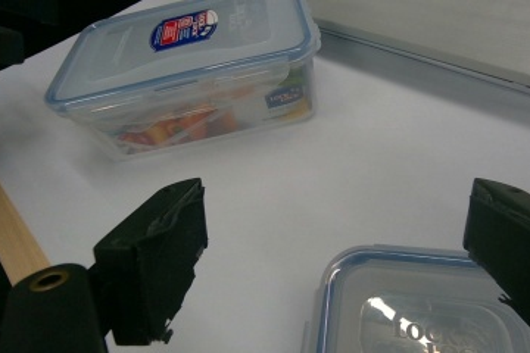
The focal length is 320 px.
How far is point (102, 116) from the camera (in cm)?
22.5
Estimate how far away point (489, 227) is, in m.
0.08
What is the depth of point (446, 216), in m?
0.20
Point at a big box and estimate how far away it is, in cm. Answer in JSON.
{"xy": [187, 66], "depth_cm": 22.0}
